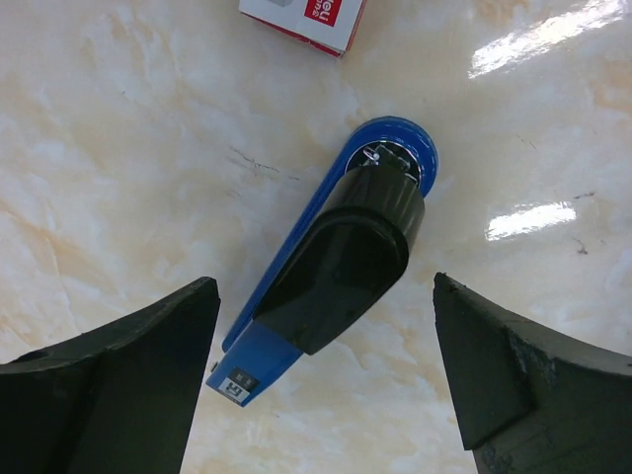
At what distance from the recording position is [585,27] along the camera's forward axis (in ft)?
0.390

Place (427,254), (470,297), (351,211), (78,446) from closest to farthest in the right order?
(78,446) < (351,211) < (470,297) < (427,254)

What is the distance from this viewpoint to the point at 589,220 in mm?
145

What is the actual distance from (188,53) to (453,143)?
0.108 metres

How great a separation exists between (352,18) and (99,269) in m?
0.186

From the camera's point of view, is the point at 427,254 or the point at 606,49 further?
the point at 427,254

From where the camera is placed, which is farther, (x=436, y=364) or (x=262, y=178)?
(x=436, y=364)

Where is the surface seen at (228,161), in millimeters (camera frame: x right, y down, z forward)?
(-40, -33, 167)

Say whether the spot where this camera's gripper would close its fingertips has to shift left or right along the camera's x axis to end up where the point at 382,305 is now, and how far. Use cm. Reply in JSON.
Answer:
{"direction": "right", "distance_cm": 2.8}

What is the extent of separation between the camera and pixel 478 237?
0.517 ft

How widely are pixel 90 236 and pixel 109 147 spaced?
0.184ft

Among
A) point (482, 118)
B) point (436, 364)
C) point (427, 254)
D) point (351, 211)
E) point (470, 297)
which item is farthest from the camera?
point (436, 364)

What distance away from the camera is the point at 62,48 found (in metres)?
0.161

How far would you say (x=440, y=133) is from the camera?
0.468 feet

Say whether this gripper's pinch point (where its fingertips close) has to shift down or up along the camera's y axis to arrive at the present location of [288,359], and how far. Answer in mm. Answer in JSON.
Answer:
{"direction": "down", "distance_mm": 27}

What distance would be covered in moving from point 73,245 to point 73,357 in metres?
0.166

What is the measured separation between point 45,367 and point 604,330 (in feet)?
0.643

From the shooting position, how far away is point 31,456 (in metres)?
0.062

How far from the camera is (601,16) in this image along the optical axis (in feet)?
0.383

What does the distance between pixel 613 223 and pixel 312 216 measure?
0.115 m

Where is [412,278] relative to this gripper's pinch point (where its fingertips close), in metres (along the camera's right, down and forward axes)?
(0.040, -0.001, 0.024)

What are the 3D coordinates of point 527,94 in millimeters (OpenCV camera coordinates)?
(71, -49, 131)

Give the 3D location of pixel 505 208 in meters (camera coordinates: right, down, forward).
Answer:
(0.072, -0.011, 0.150)

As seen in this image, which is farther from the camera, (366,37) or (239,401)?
(239,401)

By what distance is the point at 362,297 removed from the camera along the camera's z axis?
105mm

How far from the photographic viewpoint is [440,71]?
0.133m

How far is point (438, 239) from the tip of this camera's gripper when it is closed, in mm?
53
